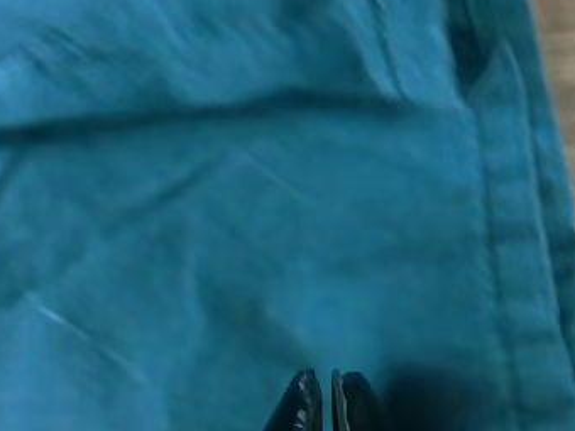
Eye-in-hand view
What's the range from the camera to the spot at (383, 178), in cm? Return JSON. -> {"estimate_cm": 12.9}
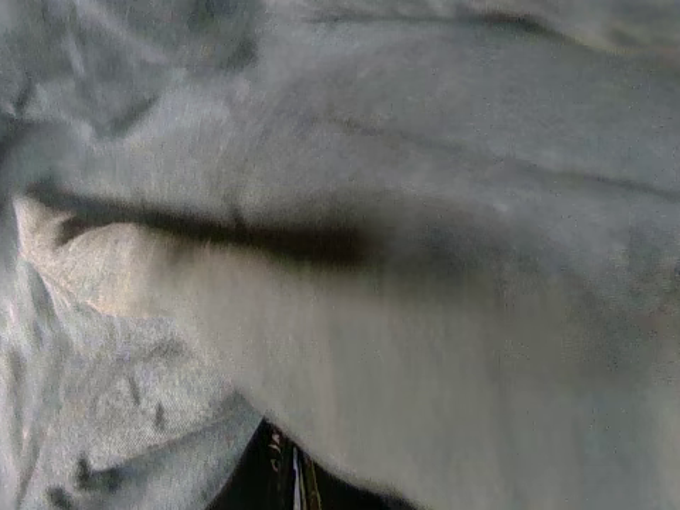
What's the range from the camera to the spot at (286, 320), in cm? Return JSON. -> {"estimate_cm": 10.8}
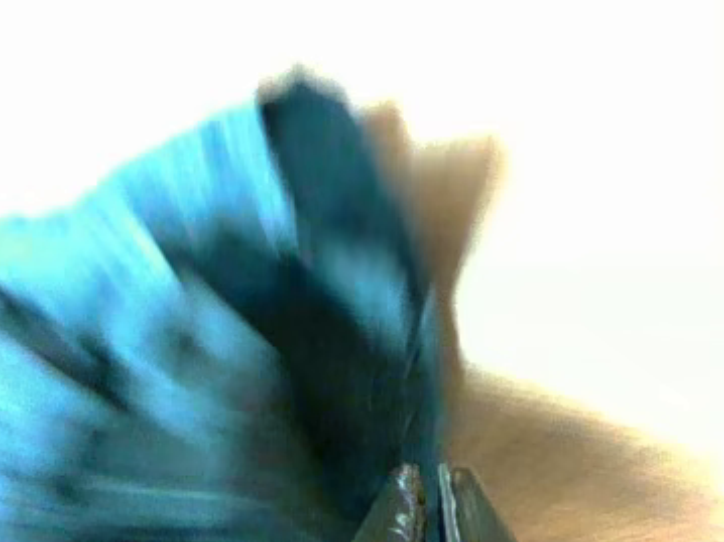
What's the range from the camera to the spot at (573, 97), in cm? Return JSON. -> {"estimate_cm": 16.8}
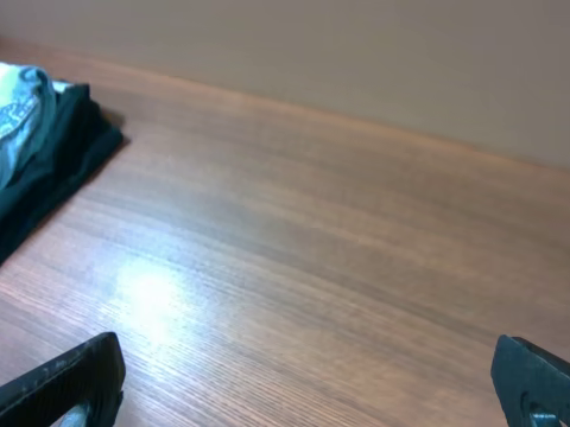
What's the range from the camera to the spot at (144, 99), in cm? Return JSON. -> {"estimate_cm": 60.2}
